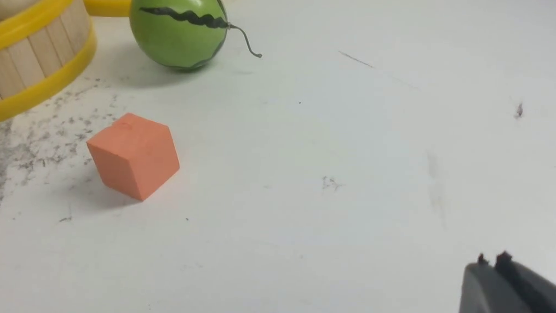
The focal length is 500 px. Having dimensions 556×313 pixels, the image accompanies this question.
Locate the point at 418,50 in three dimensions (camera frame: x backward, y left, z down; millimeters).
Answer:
(-424, -120, -90)

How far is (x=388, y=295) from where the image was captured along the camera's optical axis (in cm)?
24.7

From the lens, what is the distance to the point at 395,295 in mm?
247

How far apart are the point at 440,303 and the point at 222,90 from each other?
0.24 meters

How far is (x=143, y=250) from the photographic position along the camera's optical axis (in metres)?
0.28

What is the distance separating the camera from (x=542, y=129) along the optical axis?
1.090ft

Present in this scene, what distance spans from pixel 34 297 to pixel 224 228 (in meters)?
0.11

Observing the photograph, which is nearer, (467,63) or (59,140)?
(59,140)

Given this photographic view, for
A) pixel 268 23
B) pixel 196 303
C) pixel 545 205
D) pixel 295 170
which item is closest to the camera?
pixel 196 303

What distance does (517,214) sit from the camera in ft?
0.92

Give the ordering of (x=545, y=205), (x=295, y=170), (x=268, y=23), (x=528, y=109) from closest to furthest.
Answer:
1. (x=545, y=205)
2. (x=295, y=170)
3. (x=528, y=109)
4. (x=268, y=23)

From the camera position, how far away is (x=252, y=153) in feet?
1.12

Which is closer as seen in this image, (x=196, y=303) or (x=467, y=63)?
(x=196, y=303)

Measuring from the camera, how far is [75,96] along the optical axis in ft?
1.36

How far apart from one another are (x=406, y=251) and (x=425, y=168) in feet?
0.23

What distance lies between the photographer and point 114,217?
306mm

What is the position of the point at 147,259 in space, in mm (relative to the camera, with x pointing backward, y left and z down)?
(-279, 73, 58)

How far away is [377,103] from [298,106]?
0.06 meters

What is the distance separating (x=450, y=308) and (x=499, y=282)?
0.16 metres

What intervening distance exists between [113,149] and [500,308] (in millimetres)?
253

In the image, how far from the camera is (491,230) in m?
0.27

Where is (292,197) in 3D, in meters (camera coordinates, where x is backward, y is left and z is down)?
(-0.306, -0.009, 0.025)
